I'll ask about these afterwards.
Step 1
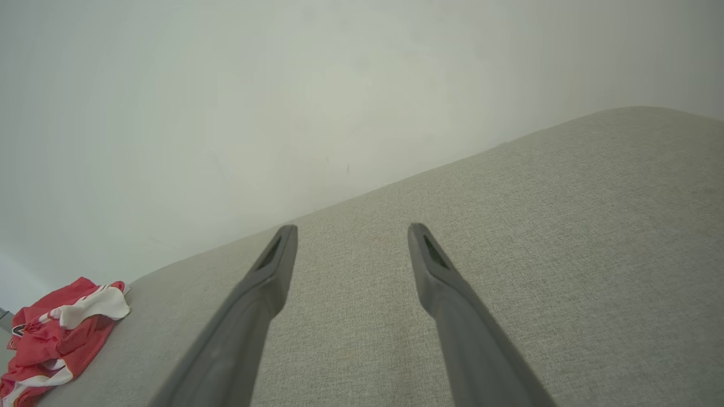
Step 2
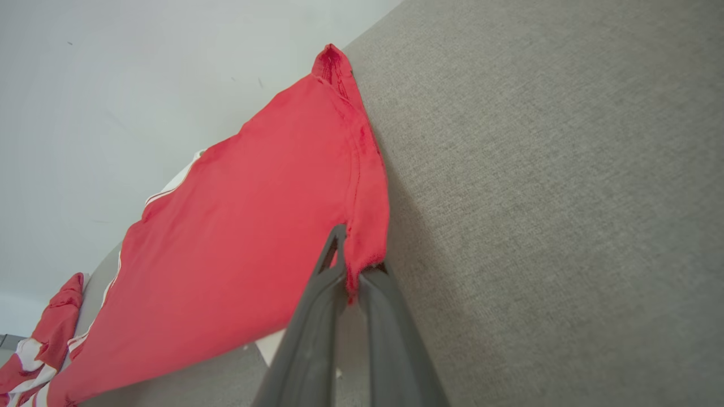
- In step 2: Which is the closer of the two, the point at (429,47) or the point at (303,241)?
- Should be the point at (303,241).
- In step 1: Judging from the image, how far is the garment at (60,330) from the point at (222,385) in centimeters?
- Around 48.9 cm.
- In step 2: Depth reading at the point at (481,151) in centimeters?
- Roughly 15.3 cm.
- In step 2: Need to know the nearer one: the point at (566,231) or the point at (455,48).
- It looks like the point at (566,231) is nearer.
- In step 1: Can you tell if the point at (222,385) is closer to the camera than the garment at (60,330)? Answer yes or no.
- yes
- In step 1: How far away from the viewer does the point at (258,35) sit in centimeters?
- Approximately 49.0 cm.
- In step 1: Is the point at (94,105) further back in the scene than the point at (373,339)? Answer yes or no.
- yes
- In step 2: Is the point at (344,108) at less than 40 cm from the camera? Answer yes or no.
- yes
